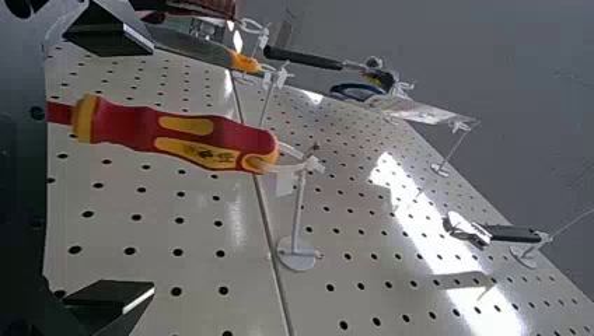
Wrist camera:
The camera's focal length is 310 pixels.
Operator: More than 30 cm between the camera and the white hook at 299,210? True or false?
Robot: false
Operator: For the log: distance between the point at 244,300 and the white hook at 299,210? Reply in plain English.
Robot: Looks like 6.9 cm.
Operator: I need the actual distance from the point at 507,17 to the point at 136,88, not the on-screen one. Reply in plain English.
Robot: Around 169.1 cm, point to point.
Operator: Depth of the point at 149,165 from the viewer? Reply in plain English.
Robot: 26.2 cm.
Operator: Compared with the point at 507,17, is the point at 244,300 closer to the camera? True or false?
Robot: true
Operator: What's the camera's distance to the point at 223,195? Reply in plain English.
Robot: I'd estimate 26.8 cm.
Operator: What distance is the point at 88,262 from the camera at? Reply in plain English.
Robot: About 17.9 cm from the camera.
